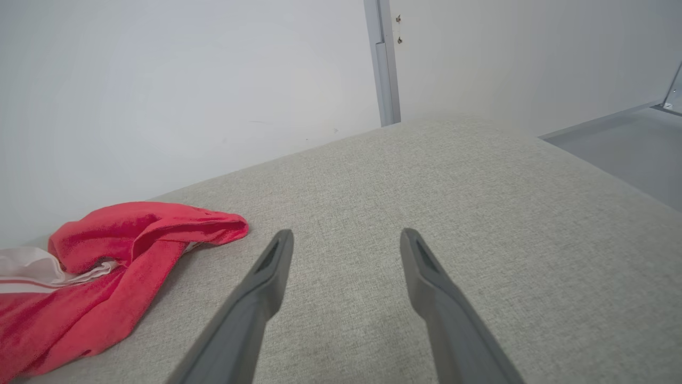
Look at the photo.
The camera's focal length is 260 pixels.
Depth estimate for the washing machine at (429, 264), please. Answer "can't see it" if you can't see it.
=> can't see it
Does the photo show a pale wall? (yes/no)
=> Yes
Estimate the distance between the camera and the garment at (106, 251). Answer "can't see it" if you can't see it.
=> Around 0.219 m
